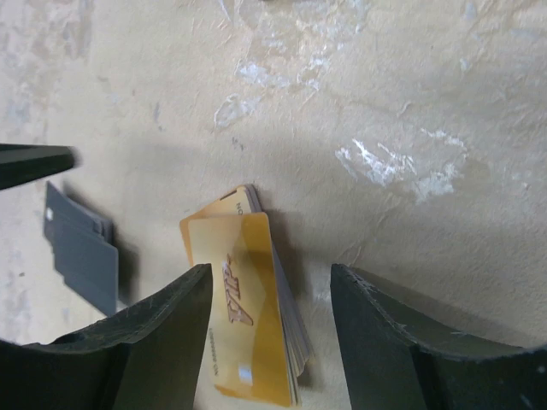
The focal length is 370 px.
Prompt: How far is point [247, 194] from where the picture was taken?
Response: About 17.1 cm

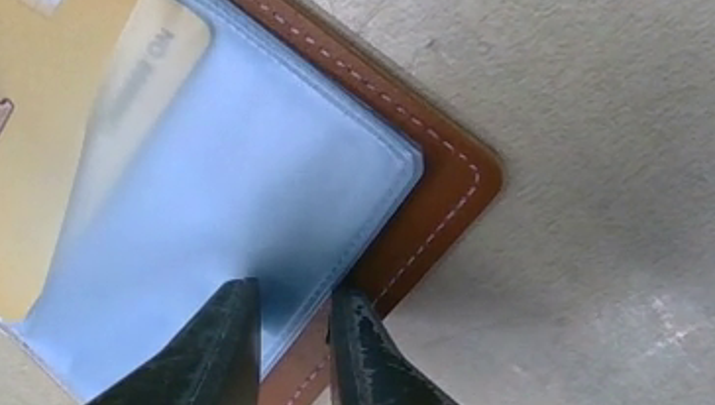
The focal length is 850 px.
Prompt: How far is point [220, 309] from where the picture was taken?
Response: About 12.6 cm

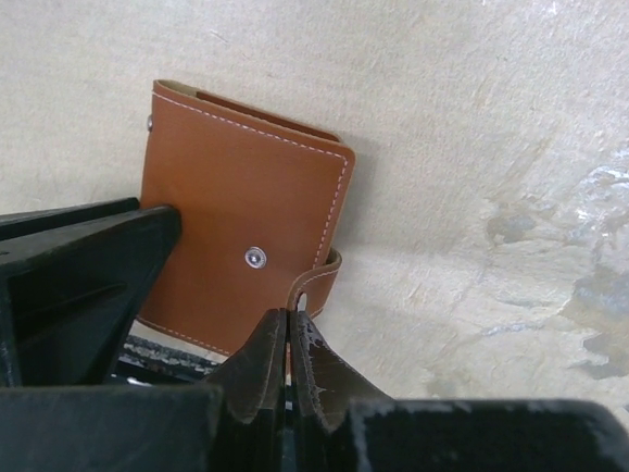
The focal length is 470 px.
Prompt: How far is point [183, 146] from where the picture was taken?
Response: About 17.2 cm

